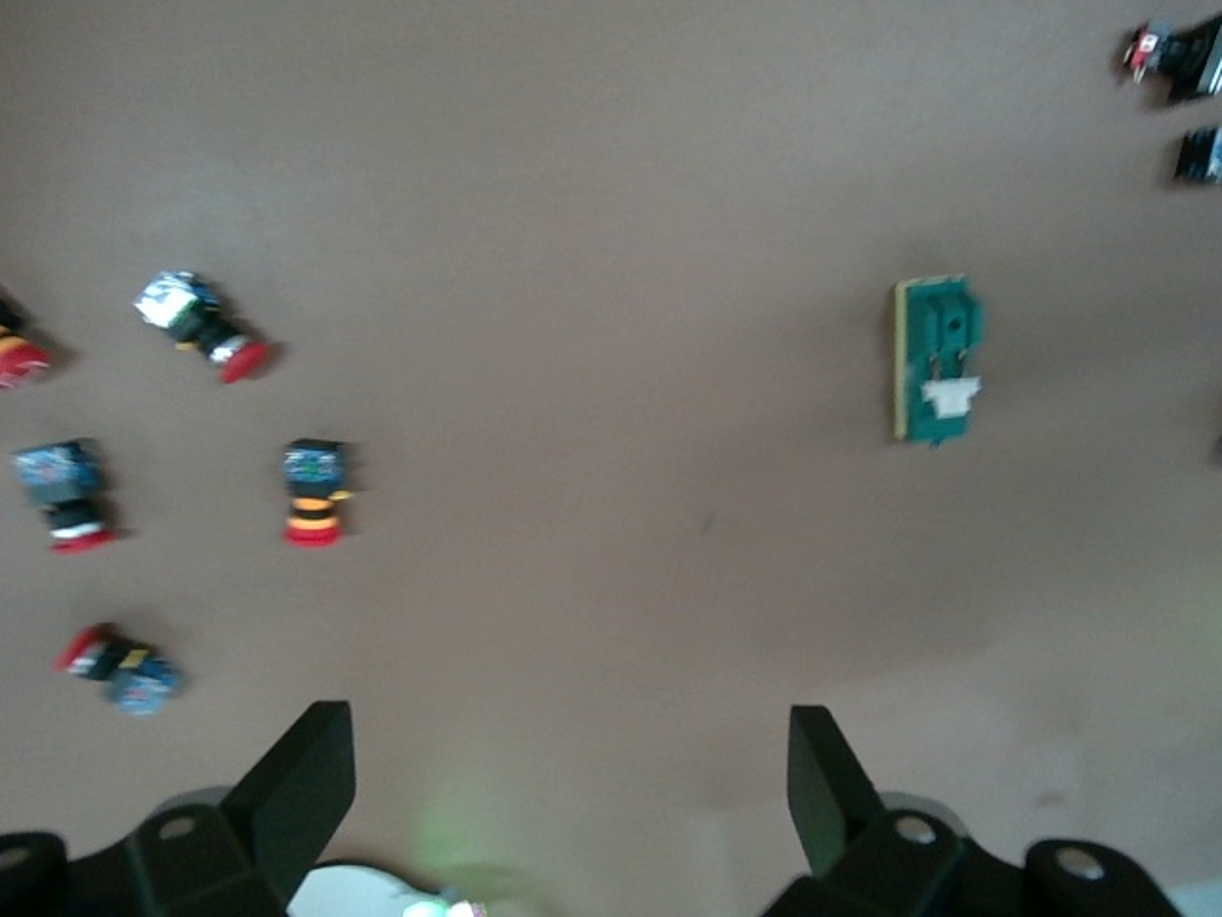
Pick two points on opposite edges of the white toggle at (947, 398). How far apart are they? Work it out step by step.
Actual size ~ 3.4 cm
Opposite edges: (925, 401), (972, 396)
Apparent size = sqrt((972 - 925)**2 + (401 - 396)**2) = 47 px
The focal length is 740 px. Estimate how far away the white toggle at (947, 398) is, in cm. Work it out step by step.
Distance = focal length * actual size / apparent size = 740 * 3.4 / 47 = 53.5 cm
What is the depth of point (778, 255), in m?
0.548
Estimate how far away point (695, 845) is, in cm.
69.2
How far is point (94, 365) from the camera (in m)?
0.522
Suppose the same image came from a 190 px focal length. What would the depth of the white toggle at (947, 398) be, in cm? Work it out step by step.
Distance = focal length * actual size / apparent size = 190 * 3.4 / 47 = 13.7 cm
